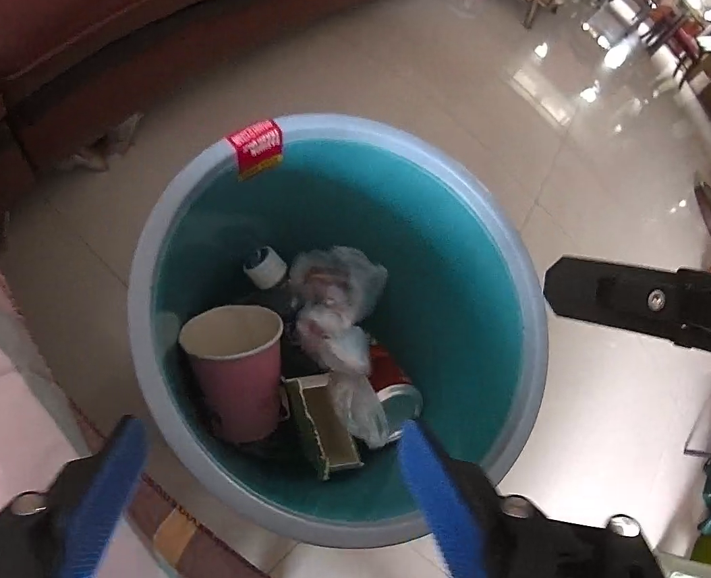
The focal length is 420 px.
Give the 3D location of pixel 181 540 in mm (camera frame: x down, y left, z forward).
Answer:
(112, 72, 147)

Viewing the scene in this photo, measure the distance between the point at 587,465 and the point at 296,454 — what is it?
801 millimetres

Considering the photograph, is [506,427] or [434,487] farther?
[506,427]

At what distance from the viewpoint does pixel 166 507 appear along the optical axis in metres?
0.152

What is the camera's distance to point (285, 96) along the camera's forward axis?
0.775m

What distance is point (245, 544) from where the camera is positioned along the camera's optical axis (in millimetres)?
498

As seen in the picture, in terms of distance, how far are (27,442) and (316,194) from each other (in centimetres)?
23.5

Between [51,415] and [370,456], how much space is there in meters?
0.229

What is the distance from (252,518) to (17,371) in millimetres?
109

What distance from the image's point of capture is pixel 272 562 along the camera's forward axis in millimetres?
504

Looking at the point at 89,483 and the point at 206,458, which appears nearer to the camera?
the point at 89,483

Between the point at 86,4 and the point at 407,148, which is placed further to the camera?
the point at 86,4

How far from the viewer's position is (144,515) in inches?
5.64

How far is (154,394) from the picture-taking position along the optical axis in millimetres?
149

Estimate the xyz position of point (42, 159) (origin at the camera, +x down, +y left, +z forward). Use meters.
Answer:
(-0.187, 0.406, 0.421)

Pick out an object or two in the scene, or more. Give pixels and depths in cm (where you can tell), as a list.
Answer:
- red cola can (389, 382): 28.8 cm
- small green carton (322, 426): 25.9 cm
- crumpled clear plastic bag (340, 305)
- pink paper cup (238, 371): 25.3 cm
- white cap (265, 270): 32.4 cm

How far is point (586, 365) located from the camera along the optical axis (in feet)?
2.776

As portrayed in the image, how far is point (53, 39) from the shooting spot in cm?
27.5
